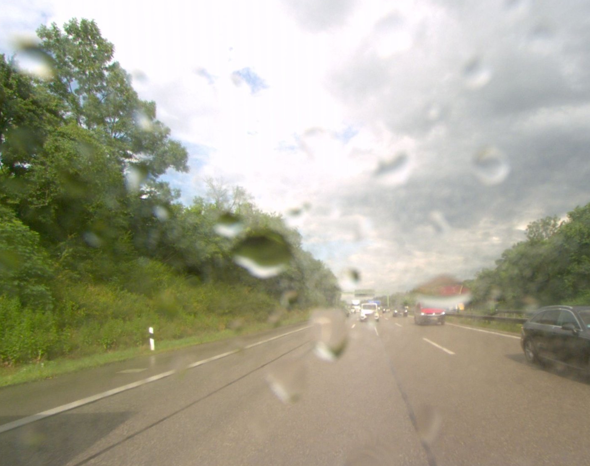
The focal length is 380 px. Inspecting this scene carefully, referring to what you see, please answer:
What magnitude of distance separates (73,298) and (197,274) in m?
22.5

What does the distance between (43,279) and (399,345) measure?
14199 millimetres

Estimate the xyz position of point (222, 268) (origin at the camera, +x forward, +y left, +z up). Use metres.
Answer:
(45.63, 7.84, -4.28)

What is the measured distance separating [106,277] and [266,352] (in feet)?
47.0

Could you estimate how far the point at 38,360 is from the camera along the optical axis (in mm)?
14214

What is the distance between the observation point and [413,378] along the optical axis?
25.7 feet

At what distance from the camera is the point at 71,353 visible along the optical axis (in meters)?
15.7

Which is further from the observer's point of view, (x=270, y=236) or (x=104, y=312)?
(x=270, y=236)

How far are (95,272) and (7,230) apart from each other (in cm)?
875

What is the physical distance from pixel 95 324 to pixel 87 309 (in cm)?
69

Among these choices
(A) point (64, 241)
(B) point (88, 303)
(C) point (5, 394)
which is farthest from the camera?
(A) point (64, 241)

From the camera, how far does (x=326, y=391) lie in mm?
7168

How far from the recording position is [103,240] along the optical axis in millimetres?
26560

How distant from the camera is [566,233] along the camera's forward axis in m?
56.3

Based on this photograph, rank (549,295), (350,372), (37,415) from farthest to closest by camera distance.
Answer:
(549,295) > (350,372) > (37,415)

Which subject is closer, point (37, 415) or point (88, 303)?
point (37, 415)

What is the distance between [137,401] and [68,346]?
395 inches

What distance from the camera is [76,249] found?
23841 mm

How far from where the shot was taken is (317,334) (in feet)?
76.6

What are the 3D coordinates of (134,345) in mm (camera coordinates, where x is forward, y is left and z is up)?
(19433, 7554, -5517)

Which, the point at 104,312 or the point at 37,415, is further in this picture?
the point at 104,312

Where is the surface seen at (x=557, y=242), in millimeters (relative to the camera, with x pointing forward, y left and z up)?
(58318, -43928, -1015)

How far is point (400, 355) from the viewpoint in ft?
38.3
